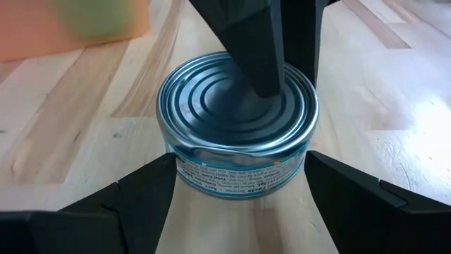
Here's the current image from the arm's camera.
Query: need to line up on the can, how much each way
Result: left 0.005 m and up 0.017 m
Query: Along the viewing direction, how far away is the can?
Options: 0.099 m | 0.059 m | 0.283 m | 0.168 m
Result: 0.099 m
